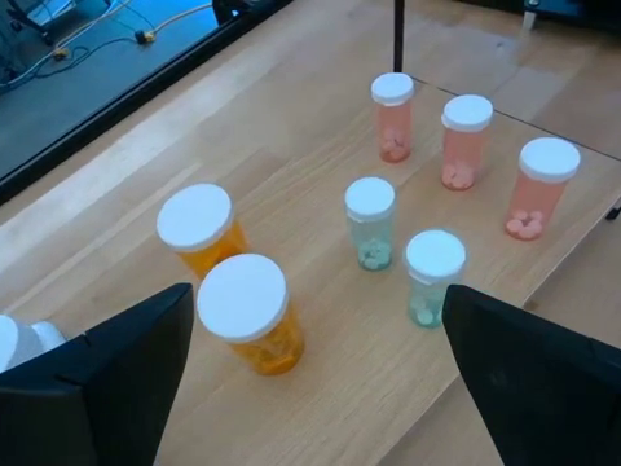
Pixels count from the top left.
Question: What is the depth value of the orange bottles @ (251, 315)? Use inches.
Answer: 7.5 inches

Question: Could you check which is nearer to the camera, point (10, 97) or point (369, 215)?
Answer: point (369, 215)

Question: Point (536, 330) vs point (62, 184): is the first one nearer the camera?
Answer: yes

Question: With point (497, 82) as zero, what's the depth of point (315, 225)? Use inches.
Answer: -4.9 inches

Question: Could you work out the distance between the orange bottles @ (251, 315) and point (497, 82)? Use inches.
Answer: 14.3 inches

